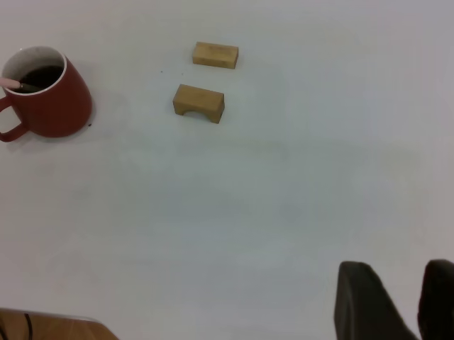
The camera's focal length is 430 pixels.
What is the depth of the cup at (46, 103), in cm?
52.6
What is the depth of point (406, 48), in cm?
63.8
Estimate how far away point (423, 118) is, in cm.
57.7
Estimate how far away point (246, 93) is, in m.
0.598
